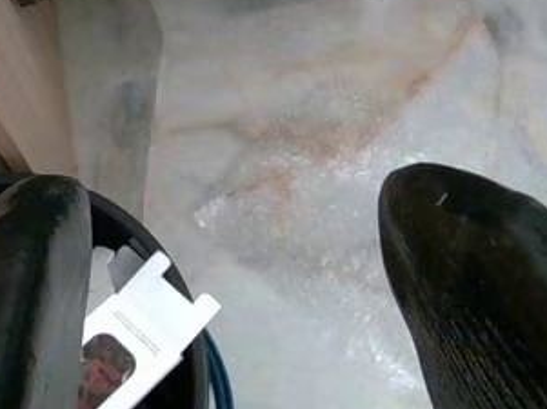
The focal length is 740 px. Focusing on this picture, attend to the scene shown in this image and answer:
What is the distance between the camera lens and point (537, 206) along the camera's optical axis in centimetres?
8.3

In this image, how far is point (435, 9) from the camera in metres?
0.907

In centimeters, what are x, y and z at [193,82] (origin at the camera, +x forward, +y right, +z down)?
(86.6, -9.7, -14.5)

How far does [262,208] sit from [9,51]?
1.106 ft

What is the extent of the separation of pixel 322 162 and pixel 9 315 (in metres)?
0.781

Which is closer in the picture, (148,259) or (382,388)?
(148,259)

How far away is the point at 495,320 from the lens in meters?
0.074

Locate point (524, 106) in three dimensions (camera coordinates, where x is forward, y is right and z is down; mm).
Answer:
(874, 273, -111)

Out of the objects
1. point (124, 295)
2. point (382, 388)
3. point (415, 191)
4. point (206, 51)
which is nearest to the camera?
point (415, 191)

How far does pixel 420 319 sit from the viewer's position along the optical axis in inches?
3.63

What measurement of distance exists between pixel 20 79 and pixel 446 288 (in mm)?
582

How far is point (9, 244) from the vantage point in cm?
6.9

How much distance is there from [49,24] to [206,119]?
0.211 meters

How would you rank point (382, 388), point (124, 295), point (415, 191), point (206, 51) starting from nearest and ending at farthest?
point (415, 191) < point (124, 295) < point (382, 388) < point (206, 51)

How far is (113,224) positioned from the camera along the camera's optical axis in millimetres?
481

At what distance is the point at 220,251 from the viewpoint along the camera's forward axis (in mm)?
797

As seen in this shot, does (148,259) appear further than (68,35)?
No

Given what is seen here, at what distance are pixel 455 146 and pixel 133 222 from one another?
477 millimetres

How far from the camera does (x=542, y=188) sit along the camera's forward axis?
0.843 meters

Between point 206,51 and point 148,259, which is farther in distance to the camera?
point 206,51

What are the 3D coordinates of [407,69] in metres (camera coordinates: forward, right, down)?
(0.881, 0.150, -0.156)

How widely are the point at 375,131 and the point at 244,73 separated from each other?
0.164 m

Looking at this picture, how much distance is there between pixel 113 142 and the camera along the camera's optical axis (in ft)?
2.741
